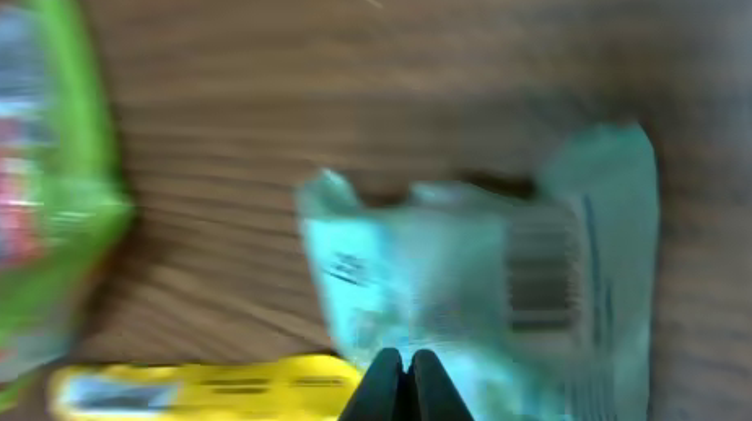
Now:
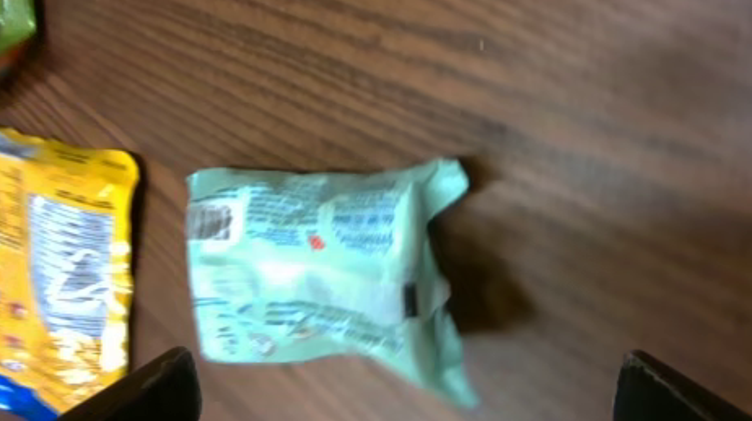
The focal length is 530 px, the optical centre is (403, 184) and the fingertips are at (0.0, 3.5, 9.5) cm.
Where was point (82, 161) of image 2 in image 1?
[259, 390]
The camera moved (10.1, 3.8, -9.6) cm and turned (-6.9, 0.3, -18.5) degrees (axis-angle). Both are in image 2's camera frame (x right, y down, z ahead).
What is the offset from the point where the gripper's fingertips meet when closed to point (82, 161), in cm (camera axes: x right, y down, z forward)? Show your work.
Same point in image 1: (259, 390)
Lens distortion: small
With the camera's turn undone = (259, 390) rotated by (6.9, -0.3, 18.5) degrees = (215, 267)
Disparity in x = 215 − 82 = 133 px
Pixels from centre = 215 − 403 = -188 px
Depth = (focal length × move right − pixels from centre × move ahead) / disparity = (530 × 10.1 − (-188) × (-9.6)) / 133 = (5353 − 1804.8) / 133 = 3548.2 / 133 = 26.7 cm
Right of the camera ≈ -16.4 cm
Down from the camera ≈ -1.2 cm
Offset = (right, down, depth) − fingertips = (-16.4, -1.2, 26.7) − (0.0, 3.5, 9.5) = (-16.4, -4.7, 17.2) cm
Would closing now pinch that exact spot? no
